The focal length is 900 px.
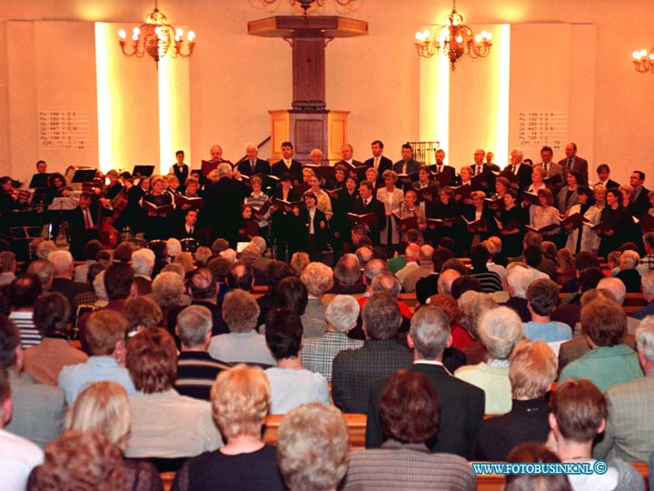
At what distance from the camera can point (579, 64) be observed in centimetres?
1623

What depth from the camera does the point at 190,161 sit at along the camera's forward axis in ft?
53.6

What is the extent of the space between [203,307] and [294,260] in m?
2.91

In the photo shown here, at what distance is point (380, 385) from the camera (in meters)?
3.59

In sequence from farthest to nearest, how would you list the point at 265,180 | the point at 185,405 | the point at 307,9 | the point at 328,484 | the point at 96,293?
the point at 307,9, the point at 265,180, the point at 96,293, the point at 185,405, the point at 328,484

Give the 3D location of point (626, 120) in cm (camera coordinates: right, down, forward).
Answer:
(557, -233, 1677)

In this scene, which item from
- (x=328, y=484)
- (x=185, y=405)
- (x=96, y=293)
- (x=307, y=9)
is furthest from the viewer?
(x=307, y=9)

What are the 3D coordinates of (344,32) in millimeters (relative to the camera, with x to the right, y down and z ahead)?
(284, -3416, 14438)

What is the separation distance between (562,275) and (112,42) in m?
10.4

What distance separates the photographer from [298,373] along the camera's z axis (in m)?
4.10

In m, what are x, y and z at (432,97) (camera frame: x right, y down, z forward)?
(1.92, -2.68, 16.33)

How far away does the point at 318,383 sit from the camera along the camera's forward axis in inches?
160

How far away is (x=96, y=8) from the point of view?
15.7m

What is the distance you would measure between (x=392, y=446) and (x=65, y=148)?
13.7 m

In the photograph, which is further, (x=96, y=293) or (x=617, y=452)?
(x=96, y=293)

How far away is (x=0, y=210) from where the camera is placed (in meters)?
12.7

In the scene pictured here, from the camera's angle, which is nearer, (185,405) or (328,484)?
(328,484)

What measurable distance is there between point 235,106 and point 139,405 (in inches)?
529

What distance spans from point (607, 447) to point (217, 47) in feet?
44.6

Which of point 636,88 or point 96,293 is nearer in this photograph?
point 96,293

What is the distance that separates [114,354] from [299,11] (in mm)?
12792

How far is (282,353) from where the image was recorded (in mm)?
4168

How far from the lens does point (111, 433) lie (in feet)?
9.28
